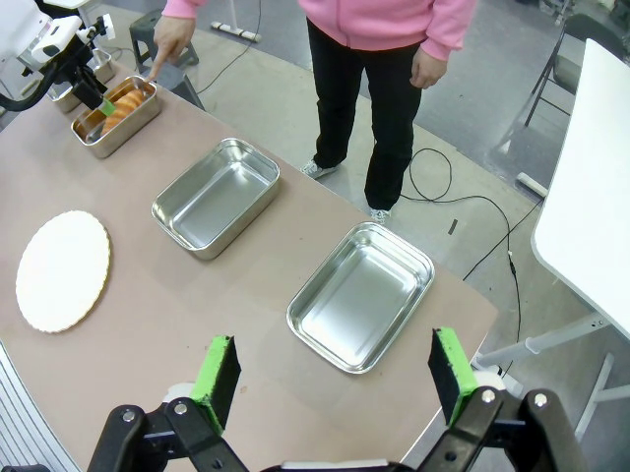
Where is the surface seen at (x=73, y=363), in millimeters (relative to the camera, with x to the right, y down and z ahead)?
(-378, 188, 439)

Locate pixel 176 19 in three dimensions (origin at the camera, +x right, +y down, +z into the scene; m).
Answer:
(-0.274, -0.442, 0.564)

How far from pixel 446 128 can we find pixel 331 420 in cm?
183.3

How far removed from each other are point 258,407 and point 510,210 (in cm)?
163.3

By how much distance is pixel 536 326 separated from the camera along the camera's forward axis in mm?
1344

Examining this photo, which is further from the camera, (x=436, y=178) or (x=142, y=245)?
(x=436, y=178)

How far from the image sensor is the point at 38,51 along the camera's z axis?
1.174 feet

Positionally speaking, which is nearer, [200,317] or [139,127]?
[200,317]

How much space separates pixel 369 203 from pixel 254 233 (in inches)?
41.36

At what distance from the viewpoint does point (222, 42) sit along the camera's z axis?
227.5cm

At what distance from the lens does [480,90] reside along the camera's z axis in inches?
79.41

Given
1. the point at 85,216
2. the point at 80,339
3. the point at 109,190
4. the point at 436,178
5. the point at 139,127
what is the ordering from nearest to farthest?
the point at 80,339 < the point at 85,216 < the point at 109,190 < the point at 139,127 < the point at 436,178

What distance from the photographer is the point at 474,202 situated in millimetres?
1632

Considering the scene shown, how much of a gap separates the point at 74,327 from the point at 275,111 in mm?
1735

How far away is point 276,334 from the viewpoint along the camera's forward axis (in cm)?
46.8

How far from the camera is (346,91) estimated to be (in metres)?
1.117

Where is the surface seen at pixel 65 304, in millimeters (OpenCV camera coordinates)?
(-410, 101, 474)

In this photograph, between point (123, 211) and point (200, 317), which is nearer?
point (200, 317)

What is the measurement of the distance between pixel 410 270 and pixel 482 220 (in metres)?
1.292

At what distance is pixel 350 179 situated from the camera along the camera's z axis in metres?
1.698

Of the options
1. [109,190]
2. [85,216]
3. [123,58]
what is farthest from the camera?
[123,58]

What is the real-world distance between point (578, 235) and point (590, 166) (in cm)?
21.4

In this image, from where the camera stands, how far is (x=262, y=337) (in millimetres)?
466
